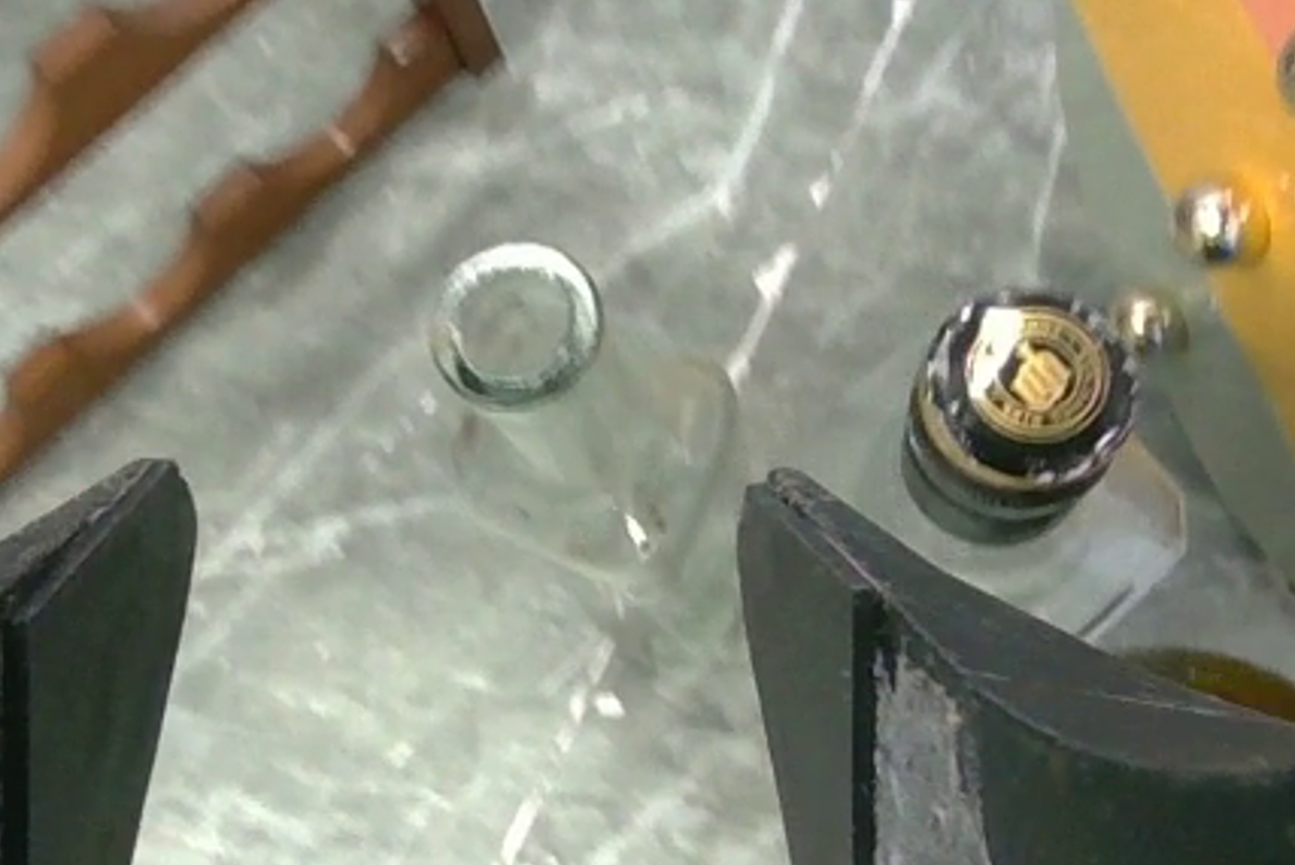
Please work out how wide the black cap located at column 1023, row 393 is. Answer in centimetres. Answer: 2.7 centimetres
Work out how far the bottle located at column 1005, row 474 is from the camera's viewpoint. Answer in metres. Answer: 0.179 metres
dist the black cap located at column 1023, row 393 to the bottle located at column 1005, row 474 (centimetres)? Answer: 1.2 centimetres
